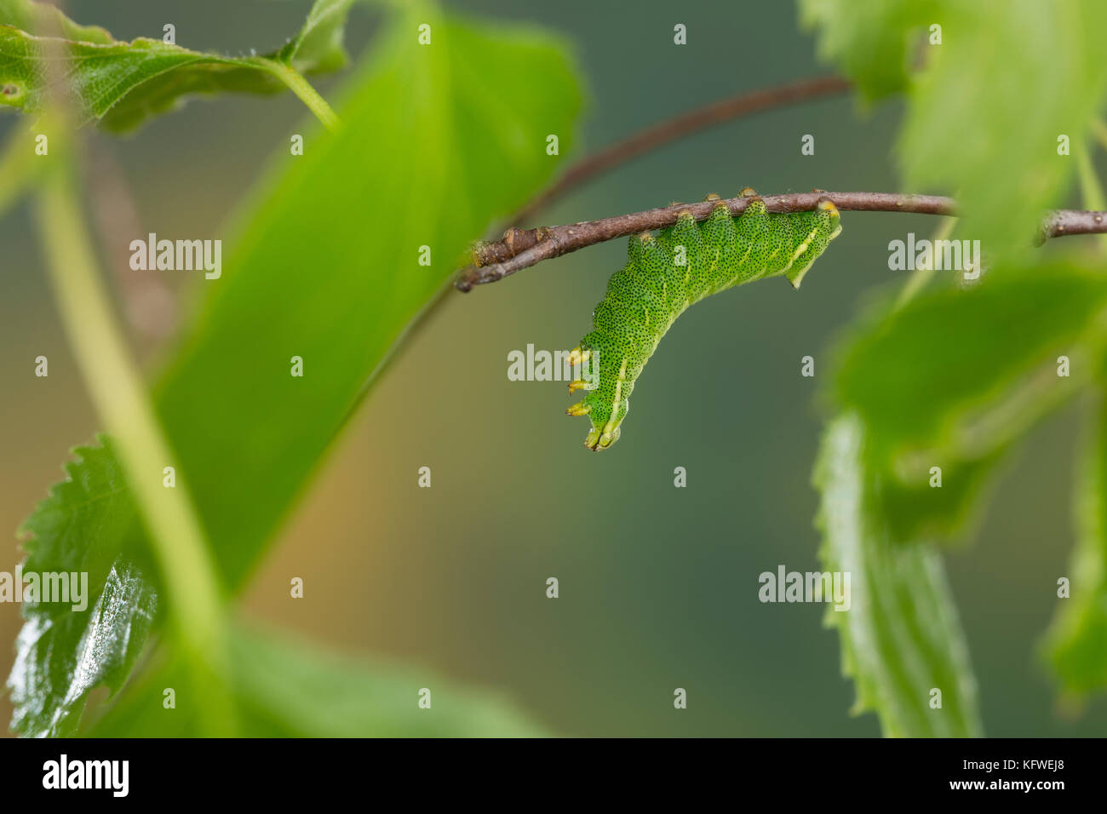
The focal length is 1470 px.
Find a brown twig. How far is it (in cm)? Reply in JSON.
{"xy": [685, 129], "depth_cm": 20.2}
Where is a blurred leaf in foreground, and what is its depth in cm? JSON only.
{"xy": [355, 258], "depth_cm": 13.2}
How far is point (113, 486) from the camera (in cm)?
13.8
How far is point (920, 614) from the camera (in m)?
0.168
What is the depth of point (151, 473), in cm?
12.1
